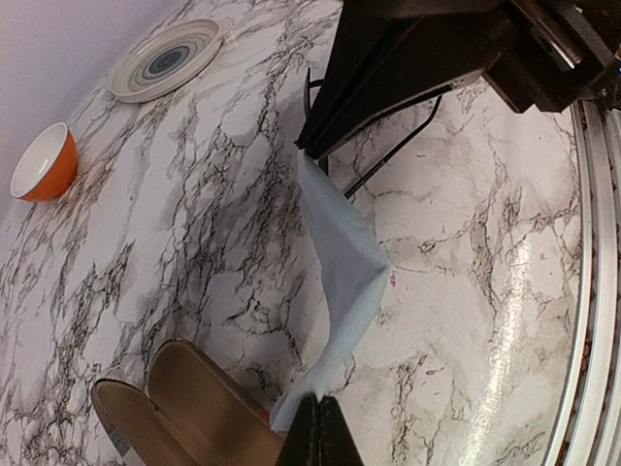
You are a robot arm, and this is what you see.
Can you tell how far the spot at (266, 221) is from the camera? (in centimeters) 26.6 cm
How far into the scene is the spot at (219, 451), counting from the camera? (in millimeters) 179 mm
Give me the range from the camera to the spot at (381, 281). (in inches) 4.2 in
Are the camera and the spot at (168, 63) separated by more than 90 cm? No
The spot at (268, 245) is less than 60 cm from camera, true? Yes
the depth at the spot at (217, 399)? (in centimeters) 18.9 cm
